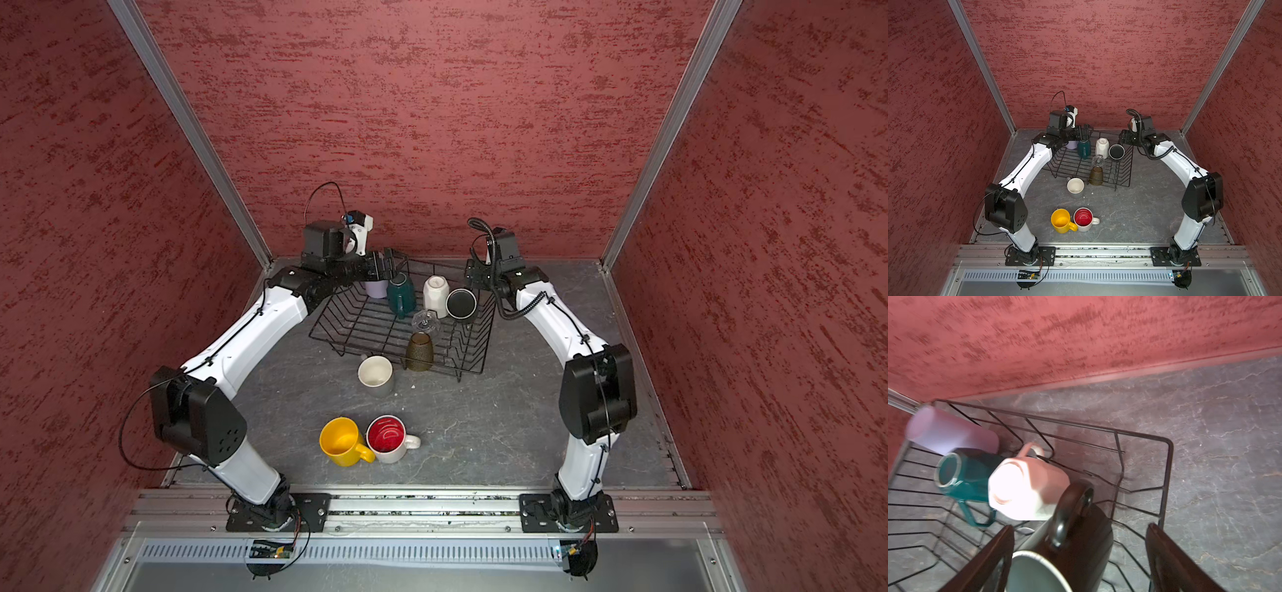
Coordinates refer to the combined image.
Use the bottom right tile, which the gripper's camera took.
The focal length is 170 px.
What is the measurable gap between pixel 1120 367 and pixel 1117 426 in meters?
0.134

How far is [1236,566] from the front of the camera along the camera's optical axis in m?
0.227

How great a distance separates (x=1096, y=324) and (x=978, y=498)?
323mm

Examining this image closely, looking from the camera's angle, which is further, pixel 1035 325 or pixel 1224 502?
pixel 1035 325

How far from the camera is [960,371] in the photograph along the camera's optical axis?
1.328ft

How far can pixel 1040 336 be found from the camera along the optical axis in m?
0.303

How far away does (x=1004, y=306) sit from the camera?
0.254 metres

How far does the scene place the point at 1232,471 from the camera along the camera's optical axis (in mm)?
258

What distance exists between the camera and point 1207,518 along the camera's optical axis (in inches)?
9.84

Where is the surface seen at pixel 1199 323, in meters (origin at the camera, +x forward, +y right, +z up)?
(0.272, 0.184, 0.181)

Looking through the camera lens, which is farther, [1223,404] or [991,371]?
[991,371]

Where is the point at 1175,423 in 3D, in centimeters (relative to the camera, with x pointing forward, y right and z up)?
(30.0, 15.8, 3.4)

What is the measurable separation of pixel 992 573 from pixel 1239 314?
40.7 centimetres

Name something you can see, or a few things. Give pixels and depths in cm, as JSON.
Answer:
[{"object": "white faceted mug", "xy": [1023, 490], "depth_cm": 18.6}, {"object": "black mug", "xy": [1079, 542], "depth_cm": 15.3}]

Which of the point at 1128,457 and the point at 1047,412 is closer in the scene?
the point at 1128,457

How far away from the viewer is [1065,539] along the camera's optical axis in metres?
0.147

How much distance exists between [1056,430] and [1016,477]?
18.4 centimetres

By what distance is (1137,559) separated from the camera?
0.844 ft
